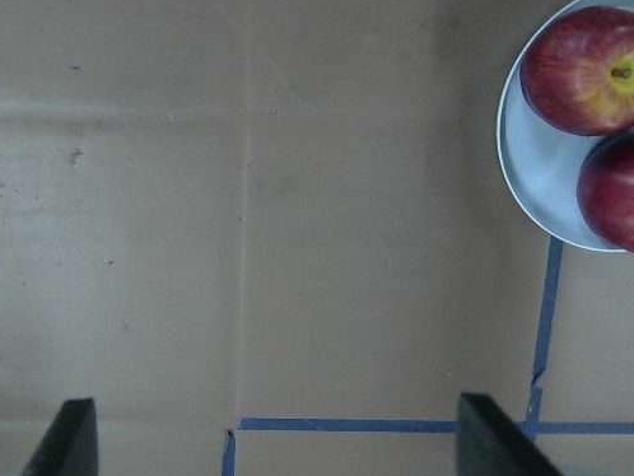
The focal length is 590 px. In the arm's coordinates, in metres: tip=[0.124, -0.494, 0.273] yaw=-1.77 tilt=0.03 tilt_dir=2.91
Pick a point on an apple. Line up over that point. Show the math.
Apple: at (578, 64)
Going straight down, the gripper lands at: (247, 229)
Error right in the image: about 0.193 m
Error up in the image: about 0.108 m
Image right, in the arm's axes = (cos(yaw), sin(yaw)) = (cos(-1.77), sin(-1.77)) = (-0.198, -0.980)
Image up, in the arm's axes = (-sin(yaw), cos(yaw)) = (0.980, -0.198)
Move = error right * image right + error up * image up = 0.193 * (-0.198, -0.980) + 0.108 * (0.980, -0.198) = (0.068, -0.211) m
Target = tip + move = (0.124, -0.494) + (0.068, -0.211) = (0.192, -0.705) m
Length of the move = sqrt(0.068^2 + (-0.211)^2) = 0.222 m
Lined up before the move (within 0.02 m)? 0.222 >= 0.02, so no
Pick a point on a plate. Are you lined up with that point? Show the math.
Plate: at (541, 158)
Going straight down, the gripper lands at: (247, 229)
Error right in the image: about 0.211 m
Error up in the image: about 0.049 m
Image right, in the arm's axes = (cos(yaw), sin(yaw)) = (cos(-1.77), sin(-1.77)) = (-0.198, -0.980)
Image up, in the arm's axes = (-sin(yaw), cos(yaw)) = (0.980, -0.198)
Move = error right * image right + error up * image up = 0.211 * (-0.198, -0.980) + 0.049 * (0.980, -0.198) = (0.006, -0.216) m
Target = tip + move = (0.124, -0.494) + (0.006, -0.216) = (0.130, -0.710) m
Length of the move = sqrt(0.006^2 + (-0.216)^2) = 0.216 m
Lined up (within 0.02 m)? 0.216 >= 0.02, so no
